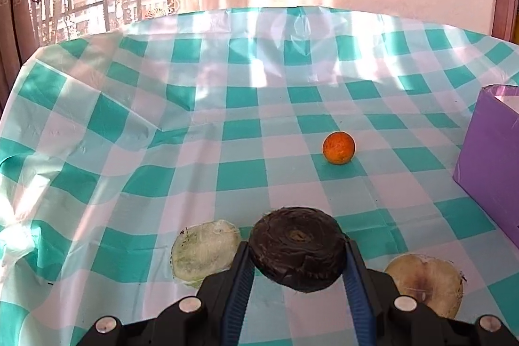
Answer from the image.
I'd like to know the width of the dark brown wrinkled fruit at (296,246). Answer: 3.7 cm
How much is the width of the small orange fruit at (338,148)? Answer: 3.7 cm
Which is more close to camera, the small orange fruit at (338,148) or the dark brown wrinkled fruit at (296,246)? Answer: the dark brown wrinkled fruit
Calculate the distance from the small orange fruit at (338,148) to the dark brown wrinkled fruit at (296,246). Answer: 23.0 cm
